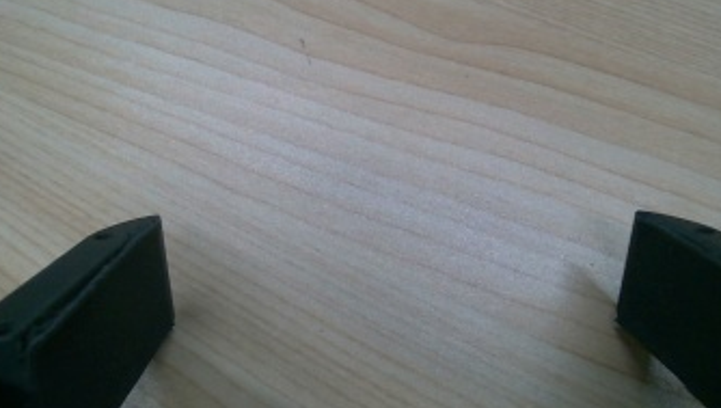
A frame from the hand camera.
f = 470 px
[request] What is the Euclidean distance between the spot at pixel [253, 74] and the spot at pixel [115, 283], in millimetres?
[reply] About 81 millimetres, straight-line.
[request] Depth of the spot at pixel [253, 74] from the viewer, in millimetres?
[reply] About 133 millimetres.
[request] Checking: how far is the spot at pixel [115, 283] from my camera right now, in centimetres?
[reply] About 6.7 centimetres from the camera.
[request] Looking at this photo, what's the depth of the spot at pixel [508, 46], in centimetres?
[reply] About 13.9 centimetres from the camera.
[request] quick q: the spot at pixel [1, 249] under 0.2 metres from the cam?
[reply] Yes
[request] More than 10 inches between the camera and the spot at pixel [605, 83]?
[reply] No
